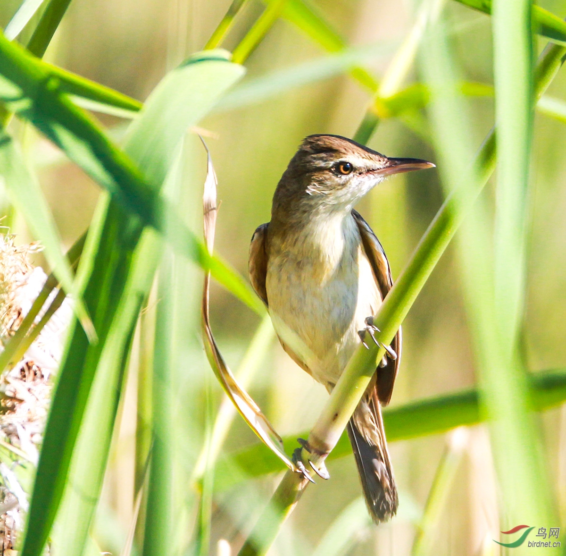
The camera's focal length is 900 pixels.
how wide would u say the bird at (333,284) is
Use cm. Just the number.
6.2
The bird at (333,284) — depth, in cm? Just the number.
41.8
